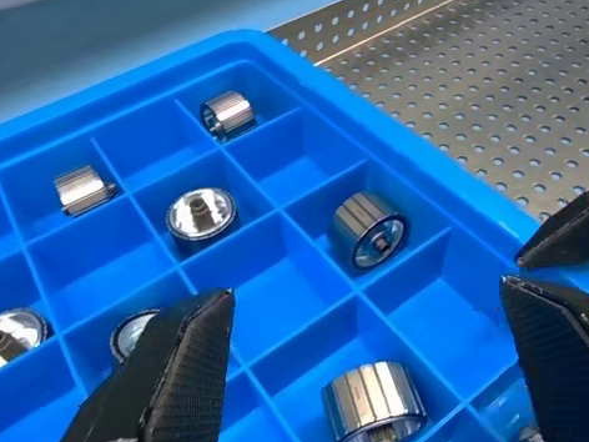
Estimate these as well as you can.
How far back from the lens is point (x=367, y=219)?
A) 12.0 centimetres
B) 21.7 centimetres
B
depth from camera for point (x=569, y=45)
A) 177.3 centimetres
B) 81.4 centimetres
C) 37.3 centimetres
C
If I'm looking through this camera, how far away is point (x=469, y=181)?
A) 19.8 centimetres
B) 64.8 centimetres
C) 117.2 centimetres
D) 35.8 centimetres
A
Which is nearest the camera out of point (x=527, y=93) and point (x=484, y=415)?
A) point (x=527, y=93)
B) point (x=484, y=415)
B
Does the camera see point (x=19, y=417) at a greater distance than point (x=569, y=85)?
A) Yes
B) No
B
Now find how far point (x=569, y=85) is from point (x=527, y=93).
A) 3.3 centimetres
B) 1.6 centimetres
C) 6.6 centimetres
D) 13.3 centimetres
A
